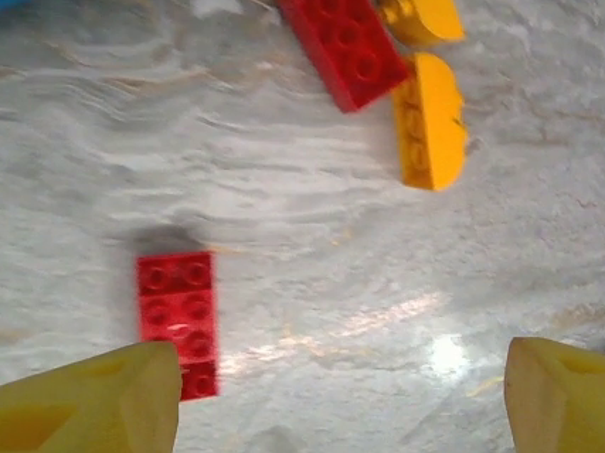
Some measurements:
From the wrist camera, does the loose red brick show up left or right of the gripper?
left

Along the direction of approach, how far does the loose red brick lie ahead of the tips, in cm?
11.1 centimetres

